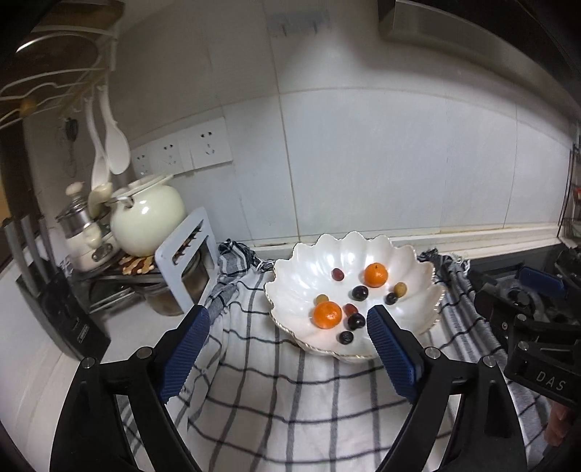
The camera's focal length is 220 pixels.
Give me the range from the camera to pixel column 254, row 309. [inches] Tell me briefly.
15.7 inches.

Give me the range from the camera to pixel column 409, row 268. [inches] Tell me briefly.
14.7 inches.

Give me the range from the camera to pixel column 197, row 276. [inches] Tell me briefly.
16.7 inches.

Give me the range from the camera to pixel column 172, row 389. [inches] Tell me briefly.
2.4 inches.

